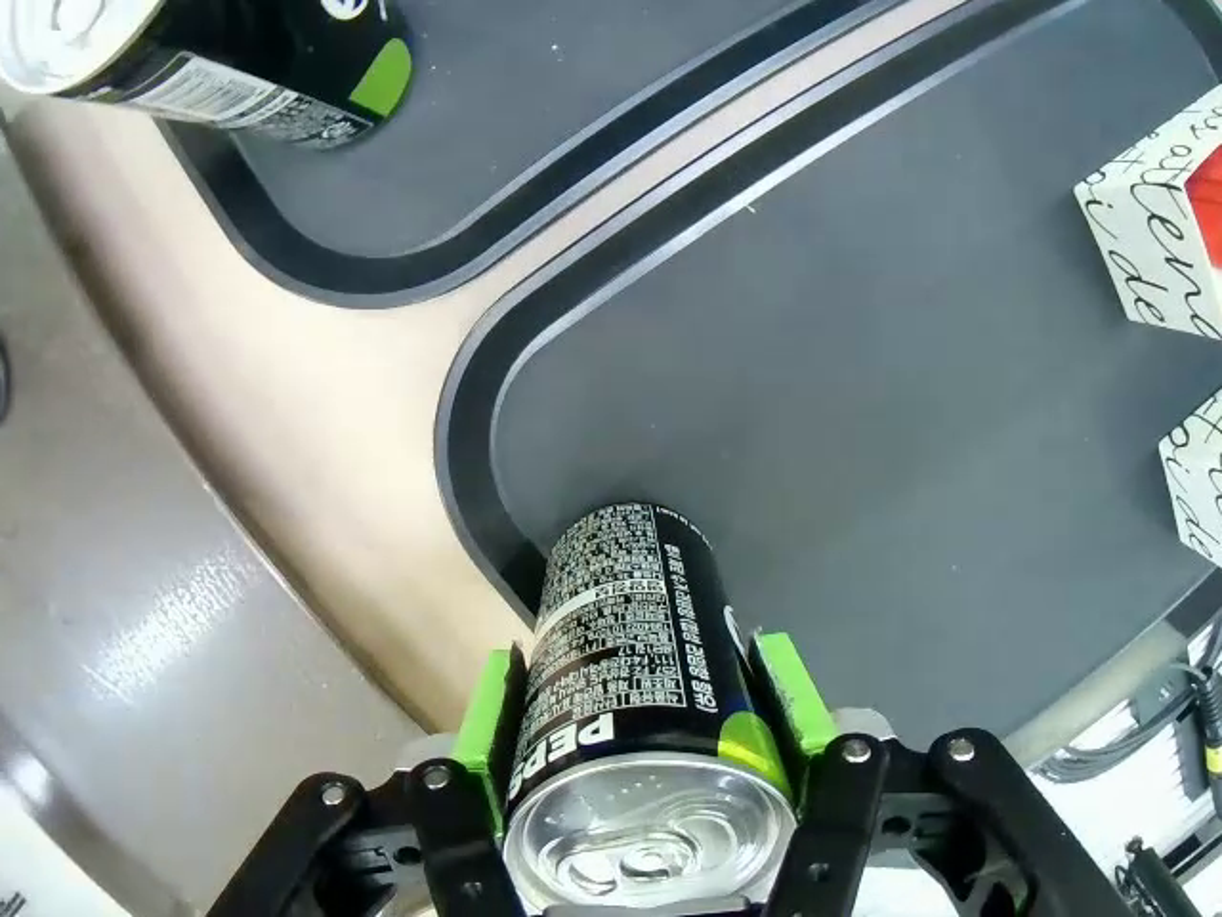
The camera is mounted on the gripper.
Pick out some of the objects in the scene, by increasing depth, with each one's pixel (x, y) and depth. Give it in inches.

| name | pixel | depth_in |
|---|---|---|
| white patterned box | [1150, 239] | 6.1 |
| dark gray tray | [514, 111] | 7.0 |
| white patterned box | [1190, 455] | 7.5 |
| dark gray tray | [877, 342] | 7.8 |

